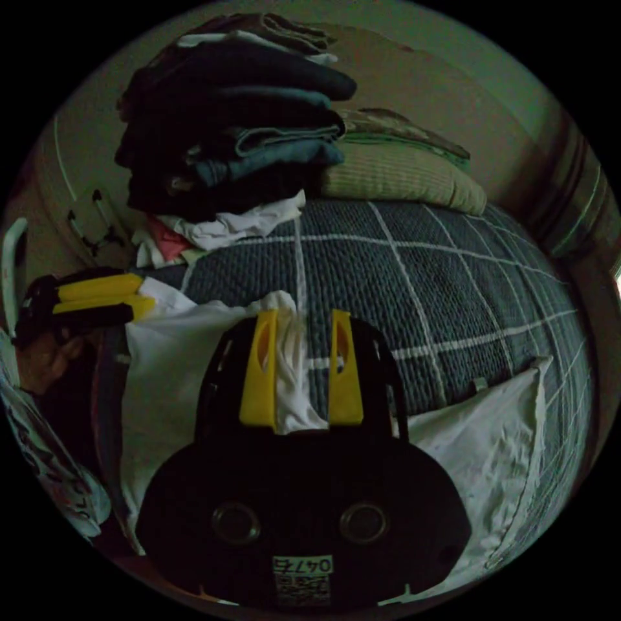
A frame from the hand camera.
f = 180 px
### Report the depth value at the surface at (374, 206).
40.9 centimetres

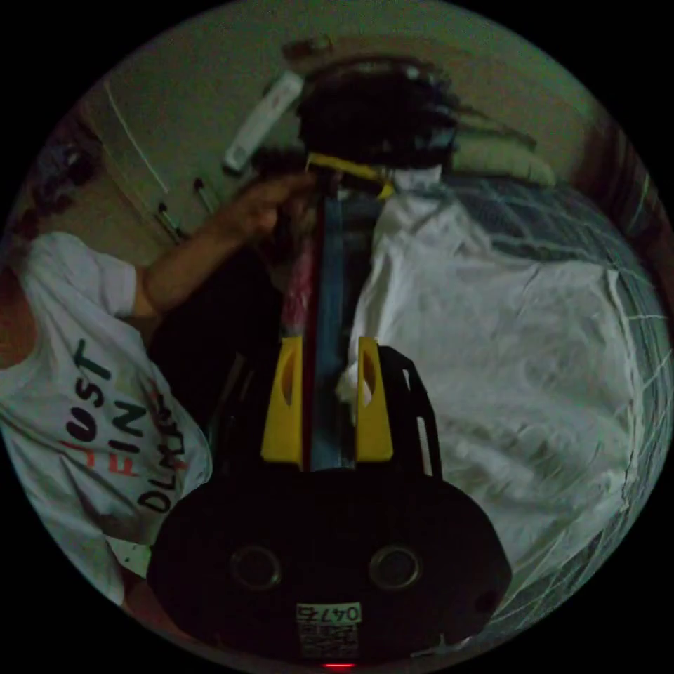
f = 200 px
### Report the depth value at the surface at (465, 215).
45.4 centimetres

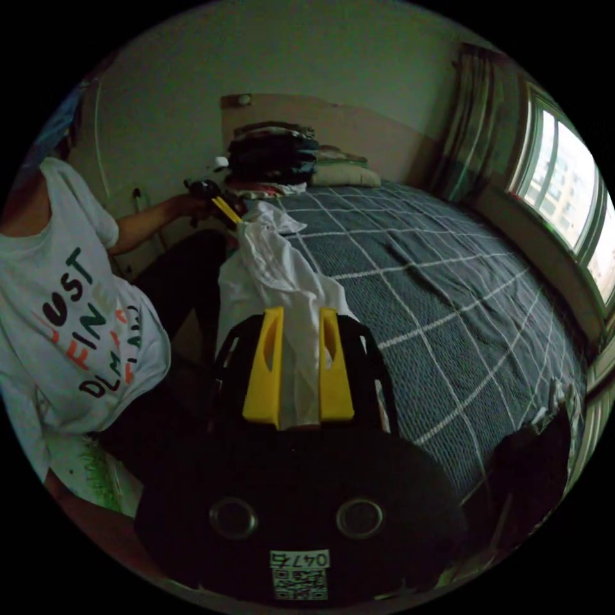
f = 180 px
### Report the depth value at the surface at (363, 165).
112.4 centimetres

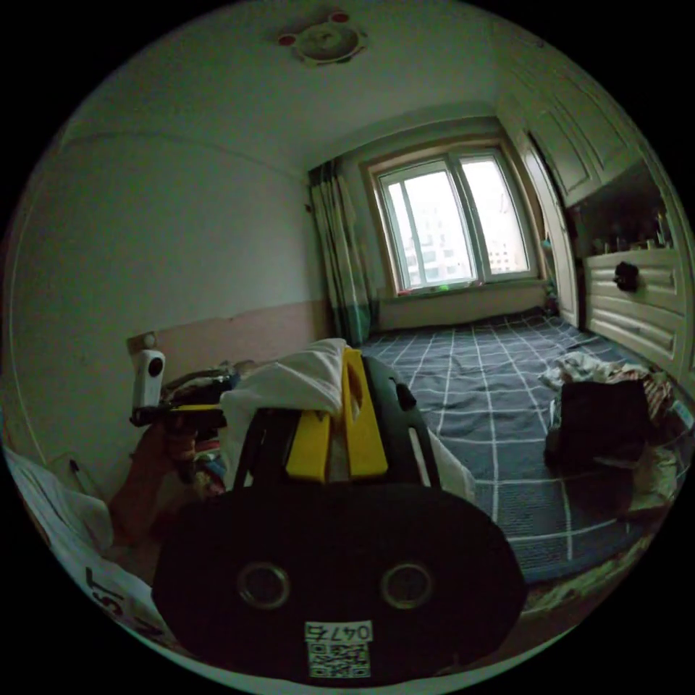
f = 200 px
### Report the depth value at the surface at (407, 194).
246.7 centimetres

